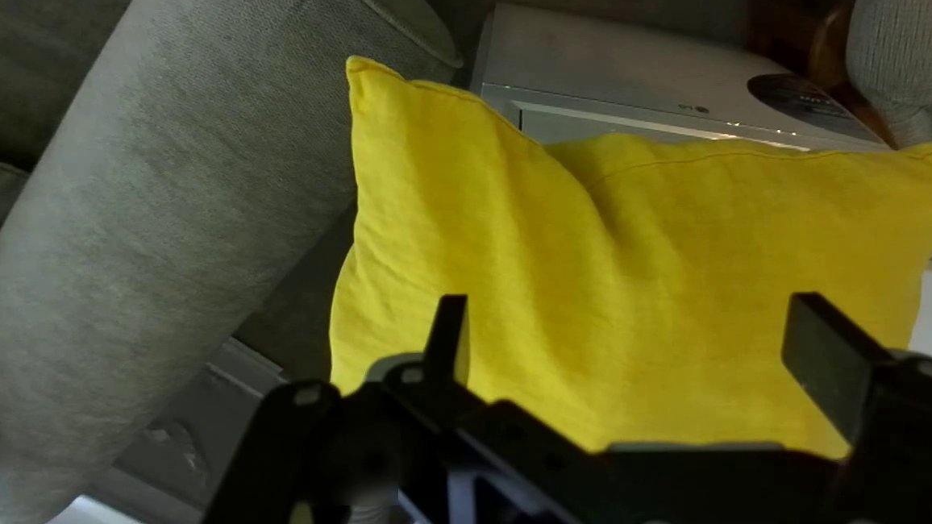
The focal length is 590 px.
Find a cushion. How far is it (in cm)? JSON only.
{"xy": [646, 217], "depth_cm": 32.4}
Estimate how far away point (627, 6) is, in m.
1.185
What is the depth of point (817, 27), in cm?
87.0
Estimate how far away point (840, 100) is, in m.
0.862
